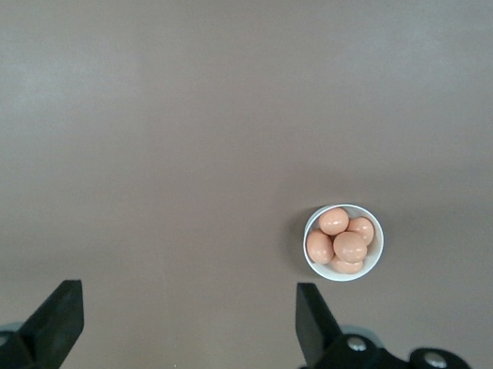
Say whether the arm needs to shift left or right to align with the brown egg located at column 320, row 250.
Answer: Right.
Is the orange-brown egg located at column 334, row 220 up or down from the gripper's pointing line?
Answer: Down.
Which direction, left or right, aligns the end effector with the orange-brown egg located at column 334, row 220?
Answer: Right.
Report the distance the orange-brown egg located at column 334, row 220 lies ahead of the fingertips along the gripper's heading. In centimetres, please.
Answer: 35.4 centimetres.
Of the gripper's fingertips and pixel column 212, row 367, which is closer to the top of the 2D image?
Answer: The gripper's fingertips.
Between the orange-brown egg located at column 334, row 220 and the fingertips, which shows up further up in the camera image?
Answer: The orange-brown egg located at column 334, row 220.
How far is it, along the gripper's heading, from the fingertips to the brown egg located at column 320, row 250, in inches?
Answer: 13.9 inches.
